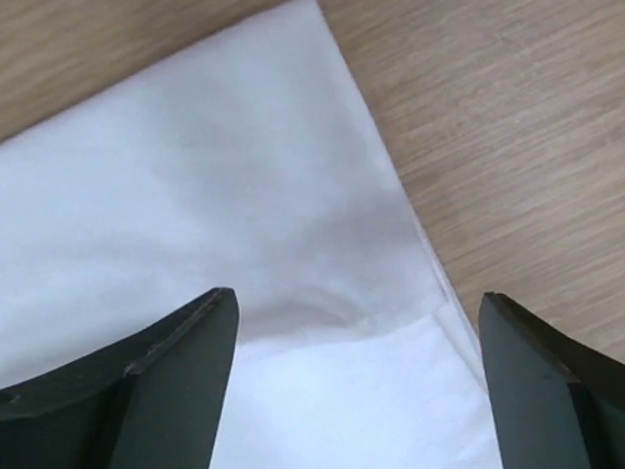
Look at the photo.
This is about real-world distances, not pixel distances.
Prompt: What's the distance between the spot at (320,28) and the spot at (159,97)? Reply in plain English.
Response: Measured in 3D, the distance from the spot at (320,28) to the spot at (159,97) is 0.062 meters.

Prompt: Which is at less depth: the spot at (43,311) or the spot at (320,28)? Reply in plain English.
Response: Checking the spot at (43,311) against the spot at (320,28), the one with less depth is the spot at (320,28).

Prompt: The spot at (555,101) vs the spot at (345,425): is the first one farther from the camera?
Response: No.

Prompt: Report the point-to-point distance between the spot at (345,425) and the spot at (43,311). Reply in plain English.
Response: A string stretched from the spot at (345,425) to the spot at (43,311) would measure 0.135 meters.

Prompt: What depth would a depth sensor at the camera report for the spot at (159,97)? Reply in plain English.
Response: The camera is separated from the spot at (159,97) by 0.210 meters.

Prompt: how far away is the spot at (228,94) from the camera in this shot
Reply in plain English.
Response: The camera sees the spot at (228,94) at a depth of 0.208 meters.

